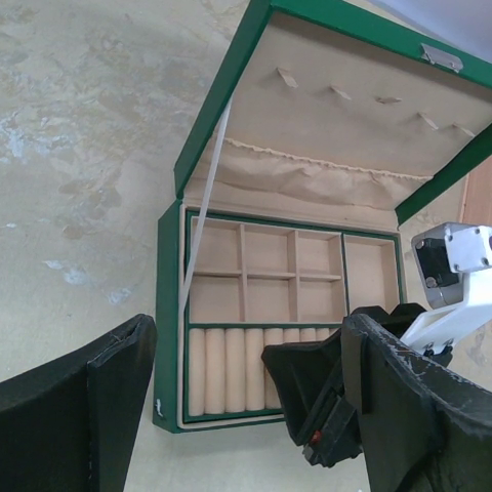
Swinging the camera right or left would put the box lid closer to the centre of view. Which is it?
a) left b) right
b
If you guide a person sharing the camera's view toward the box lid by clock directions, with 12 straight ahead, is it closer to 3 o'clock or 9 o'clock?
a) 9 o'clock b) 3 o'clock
b
